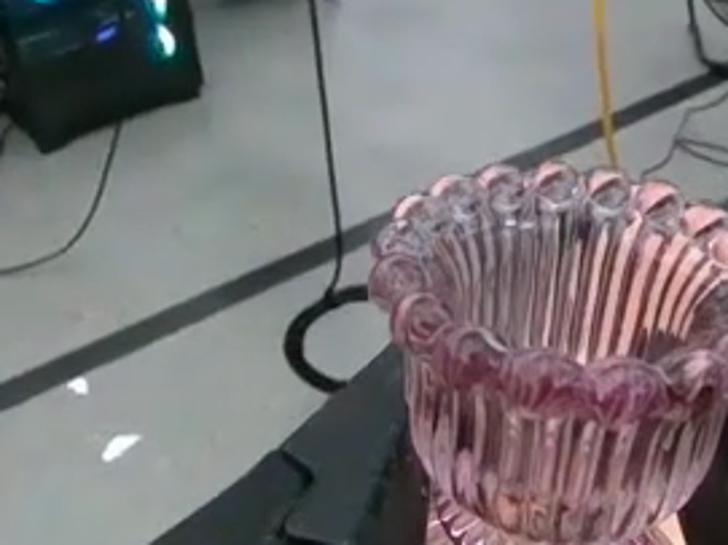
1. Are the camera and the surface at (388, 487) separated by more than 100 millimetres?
No.
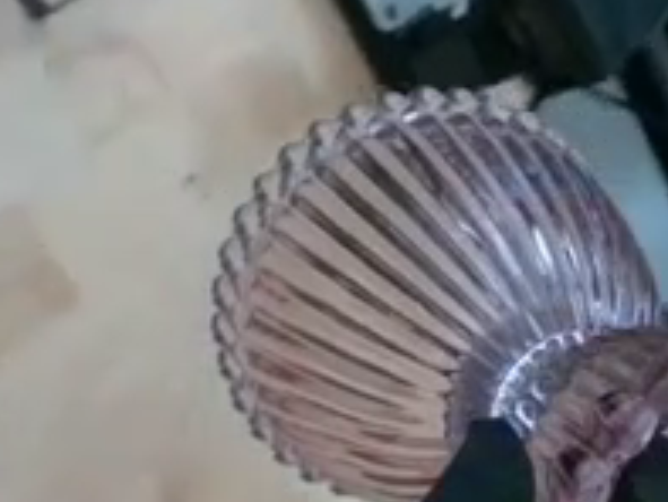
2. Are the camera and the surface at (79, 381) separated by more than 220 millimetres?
Yes.
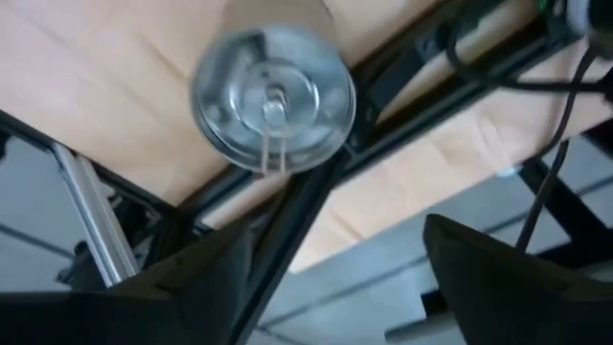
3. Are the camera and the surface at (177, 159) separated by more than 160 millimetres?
Yes.
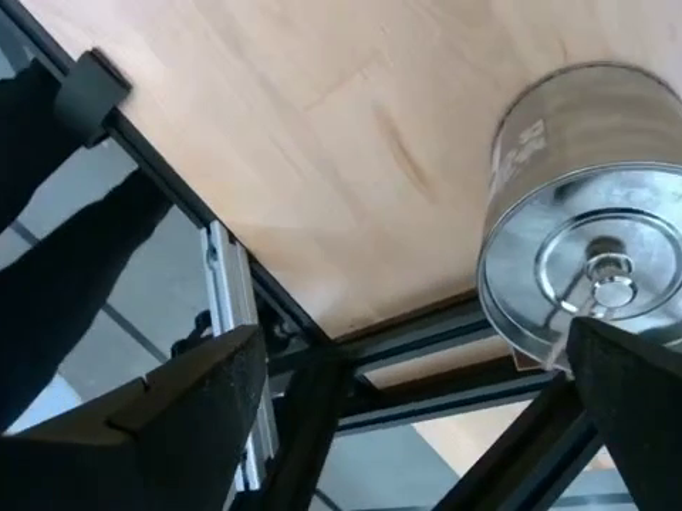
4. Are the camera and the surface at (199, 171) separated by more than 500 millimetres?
No.
